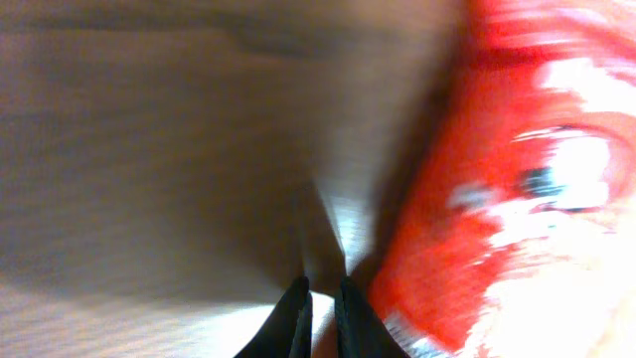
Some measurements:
i need the depth for pixel x=181, y=30
(Unit: inches) Return JSON.
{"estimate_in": 2.7}
Quick one: depth of pixel x=118, y=225 (inches)? Return JSON.
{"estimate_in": 3.2}
What's the camera's distance to pixel x=103, y=49 (inches)? Return JSON.
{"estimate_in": 2.7}
Depth estimate for pixel x=279, y=147, please. (Unit: inches) Return JSON.
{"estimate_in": 3.2}
Could you check if pixel x=620, y=104 is closer to the camera than 1.8 inches? Return JSON.
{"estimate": false}
What's the z-distance of pixel x=308, y=330 from the camera (inches)? Return JSON.
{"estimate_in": 3.2}
